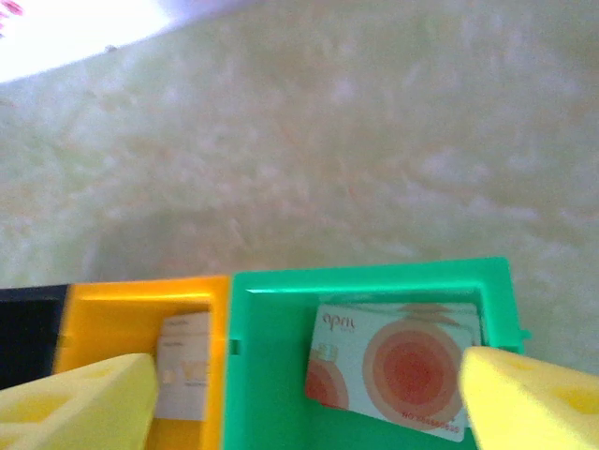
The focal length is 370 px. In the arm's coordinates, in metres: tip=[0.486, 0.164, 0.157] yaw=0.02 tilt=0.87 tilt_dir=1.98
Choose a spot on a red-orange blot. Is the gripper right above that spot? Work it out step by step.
Red-orange blot: at (393, 366)
Where the gripper would land: (402, 362)
Gap right in the picture ≈ -0.005 m
Gap up in the picture ≈ -0.002 m
Picture right, in the arm's axes = (cos(yaw), sin(yaw)) = (cos(0.02), sin(0.02)) = (1.000, 0.020)
Picture up, in the arm's axes = (-sin(yaw), cos(yaw)) = (-0.020, 1.000)
Move = gap right × picture right + gap up × picture up = -0.005 × (1.000, 0.020) + (-0.002) × (-0.020, 1.000) = (-0.005, -0.002) m
Target = tip + move = (0.486, 0.164) + (-0.005, -0.002) = (0.481, 0.162) m
Distance to move = √((-0.005)² + (-0.002)²) = 0.005 m
Lined up (within 0.02 m)? 0.005 < 0.02, so yes
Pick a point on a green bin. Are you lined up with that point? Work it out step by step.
Green bin: at (374, 277)
Where the gripper would land: (402, 362)
Gap right in the picture ≈ 0.005 m, ignoring height (the point only appears left of the landing spot because of the viewpoint)
Gap up in the picture ≈ 0.034 m
Picture right, in the arm's axes = (cos(yaw), sin(yaw)) = (cos(0.02), sin(0.02)) = (1.000, 0.020)
Picture up, in the arm's axes = (-sin(yaw), cos(yaw)) = (-0.020, 1.000)
Move = gap right × picture right + gap up × picture up = 0.005 × (1.000, 0.020) + 0.034 × (-0.020, 1.000) = (0.004, 0.034) m
Target = tip + move = (0.486, 0.164) + (0.004, 0.034) = (0.490, 0.198) m
Distance to move = √(0.004² + 0.034²) = 0.034 m
Lined up (within 0.02 m)? 0.034 ≥ 0.02, so no
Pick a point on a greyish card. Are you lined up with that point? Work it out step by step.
Greyish card: at (182, 370)
Where the gripper would land: (402, 362)
Gap right in the picture ≈ -0.151 m
Gap up in the picture ≈ -0.003 m
Picture right, in the arm's axes = (cos(yaw), sin(yaw)) = (cos(0.02), sin(0.02)) = (1.000, 0.020)
Picture up, in the arm's axes = (-sin(yaw), cos(yaw)) = (-0.020, 1.000)
Move = gap right × picture right + gap up × picture up = -0.151 × (1.000, 0.020) + (-0.003) × (-0.020, 1.000) = (-0.151, -0.006) m
Target = tip + move = (0.486, 0.164) + (-0.151, -0.006) = (0.335, 0.158) m
Distance to move = √((-0.151)² + (-0.006)²) = 0.151 m
Lined up (within 0.02 m)? 0.151 ≥ 0.02, so no
